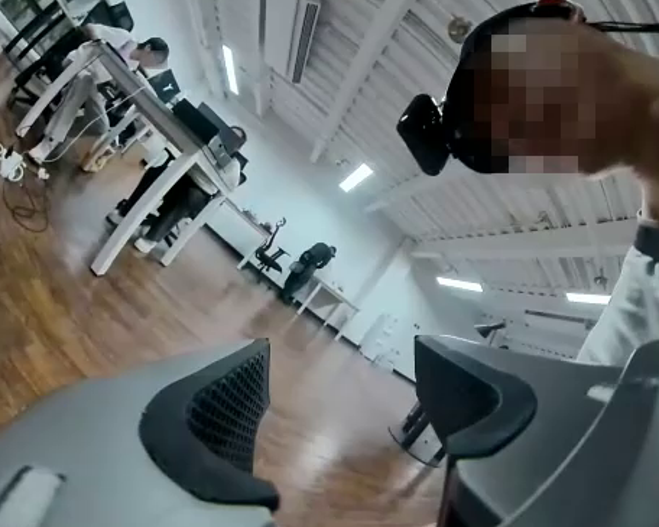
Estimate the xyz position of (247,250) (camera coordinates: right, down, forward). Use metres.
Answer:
(-1.688, -0.238, 4.381)

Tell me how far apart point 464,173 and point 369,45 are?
1895mm

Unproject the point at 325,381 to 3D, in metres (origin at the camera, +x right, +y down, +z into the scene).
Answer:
(-0.038, 1.136, 2.019)

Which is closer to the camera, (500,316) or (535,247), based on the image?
(535,247)

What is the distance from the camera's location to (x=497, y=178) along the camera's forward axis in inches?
85.98

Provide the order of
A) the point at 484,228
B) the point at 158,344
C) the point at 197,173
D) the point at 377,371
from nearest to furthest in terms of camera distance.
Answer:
the point at 158,344 < the point at 197,173 < the point at 484,228 < the point at 377,371

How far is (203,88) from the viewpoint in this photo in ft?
12.01

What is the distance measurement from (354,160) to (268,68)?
2397mm

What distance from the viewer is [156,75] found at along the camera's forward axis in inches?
34.18

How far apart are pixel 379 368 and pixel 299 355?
2.77 meters

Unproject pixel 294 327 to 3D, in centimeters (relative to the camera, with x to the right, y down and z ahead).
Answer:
(-48.9, 89.2, 303.8)

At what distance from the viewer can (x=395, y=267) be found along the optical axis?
489.5cm

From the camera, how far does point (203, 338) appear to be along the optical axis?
1.13 m

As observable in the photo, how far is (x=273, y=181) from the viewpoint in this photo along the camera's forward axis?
14.174 ft

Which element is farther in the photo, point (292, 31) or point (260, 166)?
point (260, 166)

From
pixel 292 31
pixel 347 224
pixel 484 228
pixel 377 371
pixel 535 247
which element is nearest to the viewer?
pixel 292 31

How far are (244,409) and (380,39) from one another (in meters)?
2.67

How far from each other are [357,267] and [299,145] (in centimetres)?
305.7

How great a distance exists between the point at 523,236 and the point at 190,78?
7.14m

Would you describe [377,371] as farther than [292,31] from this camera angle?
Yes

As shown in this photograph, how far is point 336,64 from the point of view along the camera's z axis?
2177mm

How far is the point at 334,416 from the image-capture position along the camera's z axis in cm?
149.4

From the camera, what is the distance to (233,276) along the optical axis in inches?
120.79
